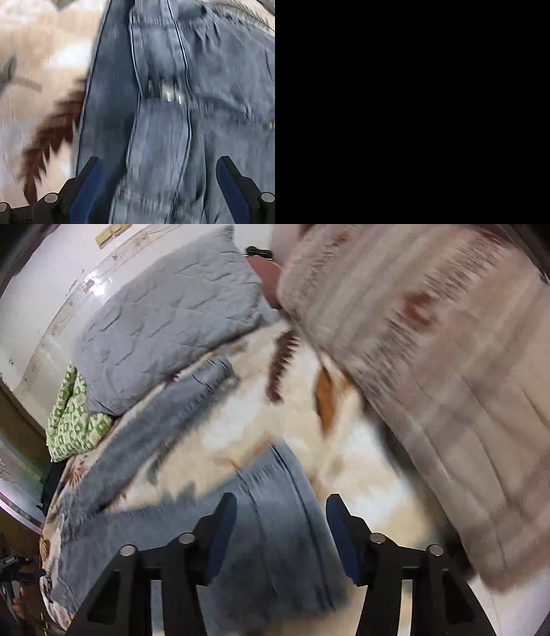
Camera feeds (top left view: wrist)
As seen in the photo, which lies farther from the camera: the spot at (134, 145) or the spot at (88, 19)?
The spot at (88, 19).

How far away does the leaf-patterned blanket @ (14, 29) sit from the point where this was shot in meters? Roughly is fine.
0.18 m.

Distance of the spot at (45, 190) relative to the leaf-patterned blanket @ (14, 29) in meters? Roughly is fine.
0.18 m.

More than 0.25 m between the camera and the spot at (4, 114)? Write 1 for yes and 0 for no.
0

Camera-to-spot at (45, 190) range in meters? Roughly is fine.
0.16 m.

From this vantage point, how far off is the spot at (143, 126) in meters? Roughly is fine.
0.19 m.

